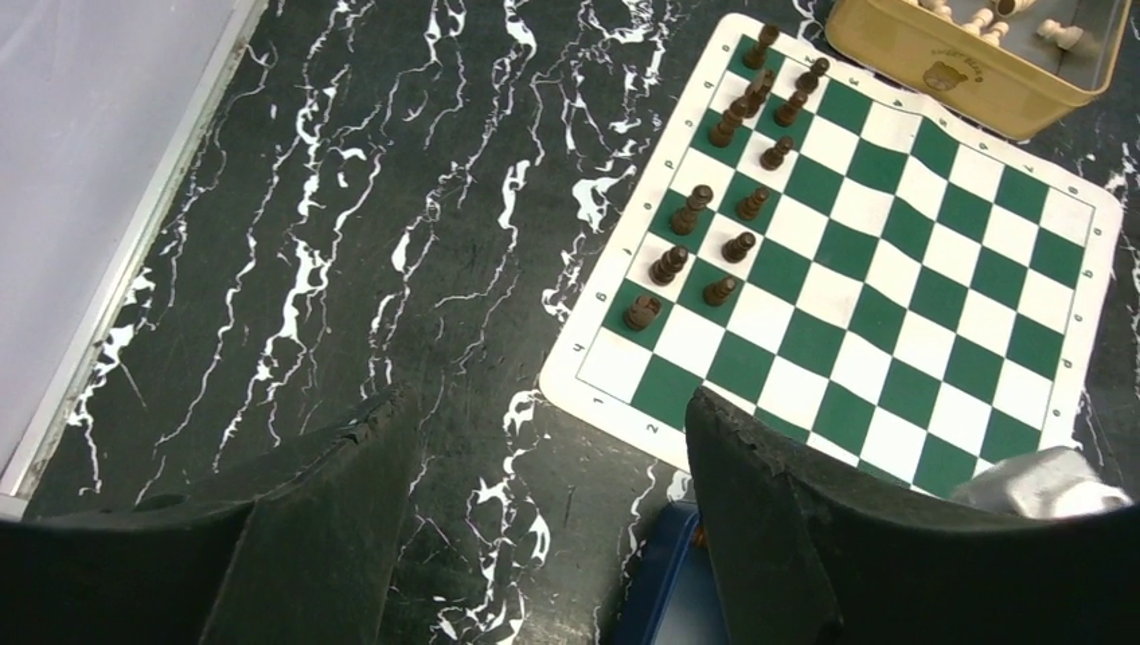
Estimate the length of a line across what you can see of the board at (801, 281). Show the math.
True size ≈ 33.4 cm
Endpoints: (631, 196), (1073, 418)
Apparent size = sqrt((1073 - 631)^2 + (418 - 196)^2) = 495 px
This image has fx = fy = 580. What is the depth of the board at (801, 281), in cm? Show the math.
Distance from the camera = focal length * true size / apparent size = 580 * 33.4 / 495 = 39.1 cm
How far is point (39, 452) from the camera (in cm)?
32.6
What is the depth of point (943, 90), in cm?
43.1
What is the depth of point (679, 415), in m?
0.362
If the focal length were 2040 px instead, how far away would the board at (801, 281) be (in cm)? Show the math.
Distance from the camera = focal length * true size / apparent size = 2040 * 33.4 / 495 = 137.6 cm
